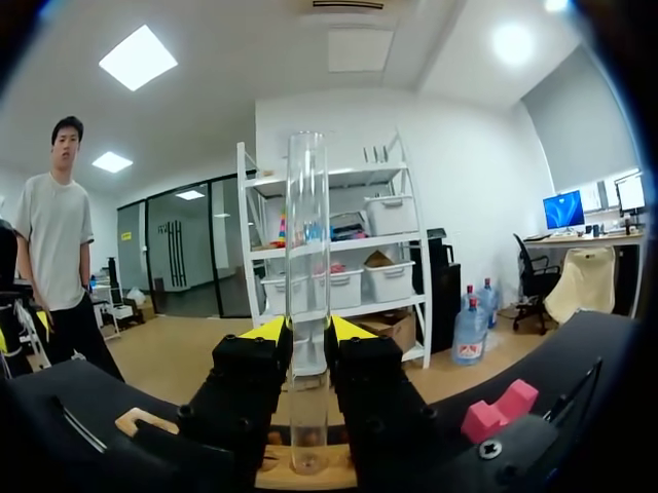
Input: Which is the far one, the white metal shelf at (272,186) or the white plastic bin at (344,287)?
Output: The white metal shelf
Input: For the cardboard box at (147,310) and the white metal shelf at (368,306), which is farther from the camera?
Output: The cardboard box
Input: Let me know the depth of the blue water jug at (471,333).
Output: Approximately 42.6 in
